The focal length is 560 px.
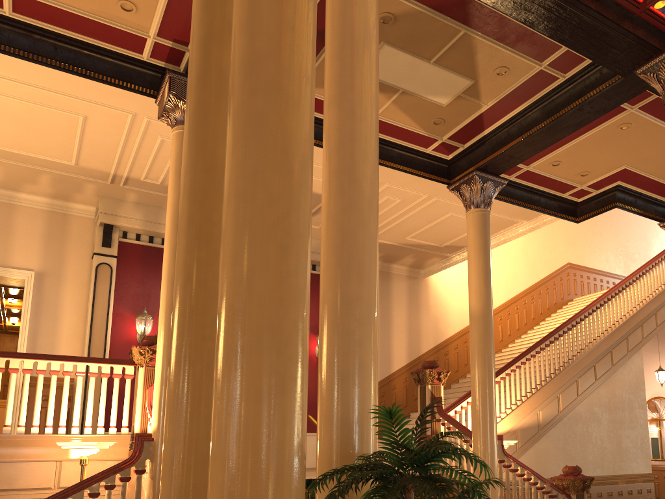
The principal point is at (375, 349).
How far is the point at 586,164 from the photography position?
28.6 ft

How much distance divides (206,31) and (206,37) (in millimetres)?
35

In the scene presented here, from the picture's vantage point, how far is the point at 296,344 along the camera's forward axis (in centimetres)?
207

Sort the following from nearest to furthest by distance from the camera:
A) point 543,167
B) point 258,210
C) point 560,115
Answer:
point 258,210 → point 560,115 → point 543,167

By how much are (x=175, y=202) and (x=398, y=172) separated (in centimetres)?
423

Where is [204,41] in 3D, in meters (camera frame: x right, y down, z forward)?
(-0.94, -1.64, 3.00)

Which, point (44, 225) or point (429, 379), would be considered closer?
point (429, 379)

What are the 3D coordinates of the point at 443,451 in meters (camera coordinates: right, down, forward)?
(0.28, 0.42, 2.31)

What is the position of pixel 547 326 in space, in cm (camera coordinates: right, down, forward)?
(461, -64, 1531)

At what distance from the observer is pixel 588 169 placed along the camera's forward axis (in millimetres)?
8889

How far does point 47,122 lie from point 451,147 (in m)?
5.60

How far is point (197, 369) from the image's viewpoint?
8.83ft

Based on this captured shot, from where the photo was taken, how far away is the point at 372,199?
3.37m

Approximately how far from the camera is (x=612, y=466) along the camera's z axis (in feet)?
36.8

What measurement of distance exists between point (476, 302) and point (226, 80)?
224 inches

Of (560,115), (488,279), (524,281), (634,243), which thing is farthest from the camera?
(634,243)

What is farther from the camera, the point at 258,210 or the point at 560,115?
the point at 560,115

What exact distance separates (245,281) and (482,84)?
583 cm

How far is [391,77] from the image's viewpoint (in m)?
6.63

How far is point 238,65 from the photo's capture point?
222 centimetres

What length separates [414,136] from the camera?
7.91 metres

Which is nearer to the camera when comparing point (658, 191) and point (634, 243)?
point (658, 191)

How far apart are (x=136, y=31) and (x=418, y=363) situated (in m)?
9.39
